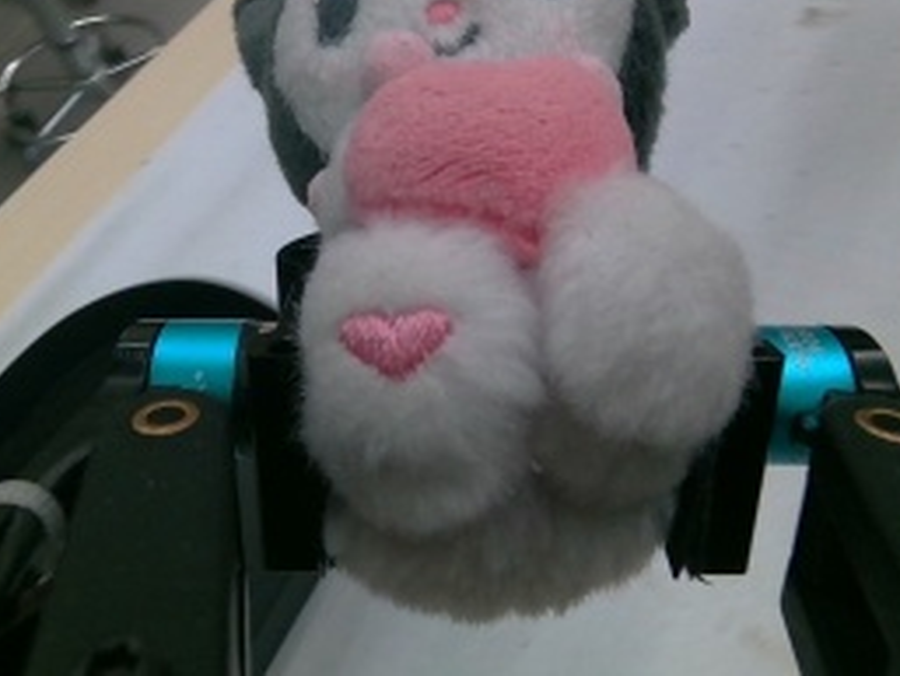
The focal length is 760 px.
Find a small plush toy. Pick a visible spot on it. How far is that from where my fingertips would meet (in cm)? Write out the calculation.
Where the fingertips would meet: pixel (471, 306), depth: about 11.4 cm
Small plush toy: pixel (527, 313), depth: about 6.5 cm
Ahead = object depth - fingertip depth = 6.5 - 11.4 = -4.9 cm
Right of the fingertips: about 0.1 cm
Down from the fingertips: about -0.3 cm
Total distance = sqrt(ahead^2 + right^2 + down^2) = sqrt((-4.9)^2 + 0.1^2 + (-0.3)^2) = 4.9 cm
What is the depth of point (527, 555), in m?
0.071
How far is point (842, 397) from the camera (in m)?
0.075
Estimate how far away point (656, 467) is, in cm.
6.7
